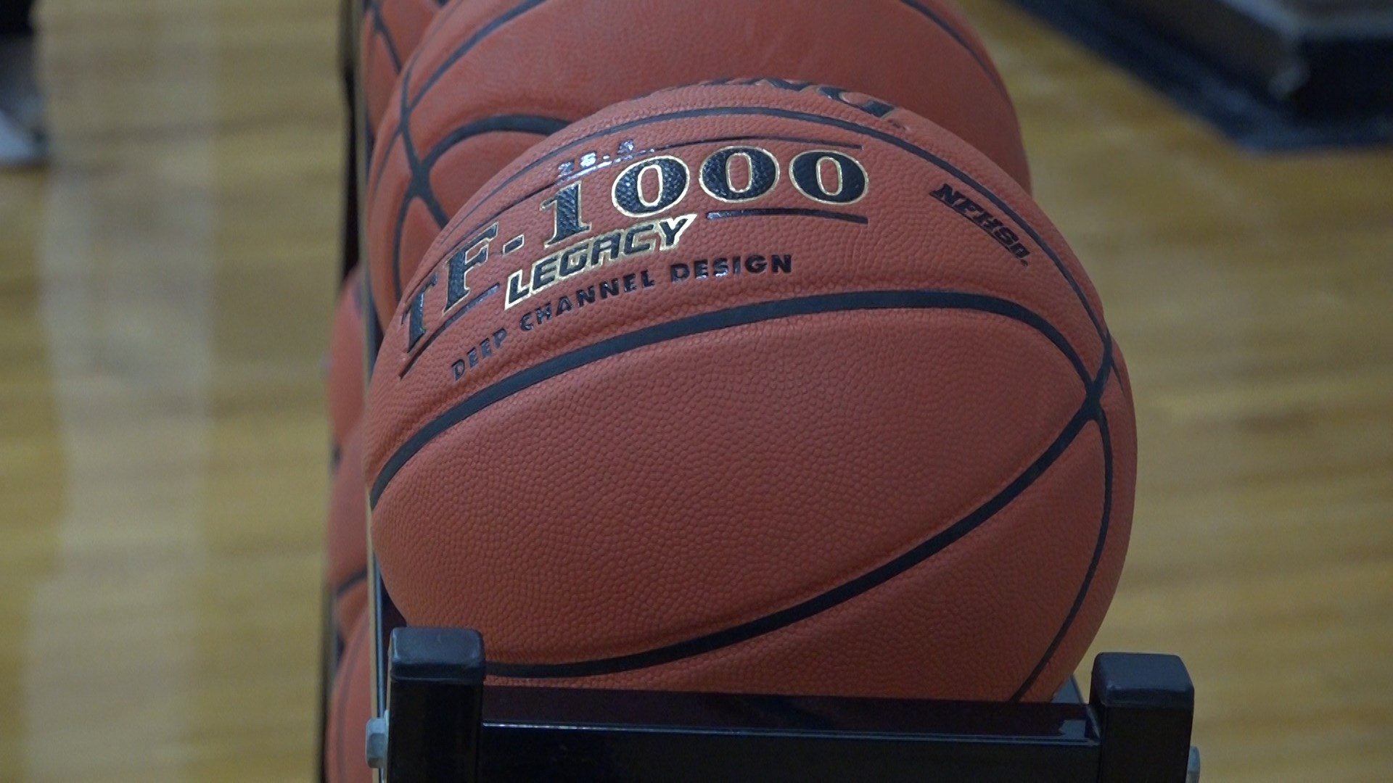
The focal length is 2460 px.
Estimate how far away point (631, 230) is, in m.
0.75
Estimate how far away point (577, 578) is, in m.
0.73
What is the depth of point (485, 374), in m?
0.76
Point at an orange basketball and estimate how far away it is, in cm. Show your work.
Location: (754, 411)
Opposite edges: (375, 383), (1132, 444)
Apparent span = sqrt((1132 - 375)^2 + (444 - 383)^2) = 759 px
Physical span: about 23.0 cm
Distance from the camera = focal length * physical span / apparent span = 2460 * 23.0 / 759 = 74.5 cm
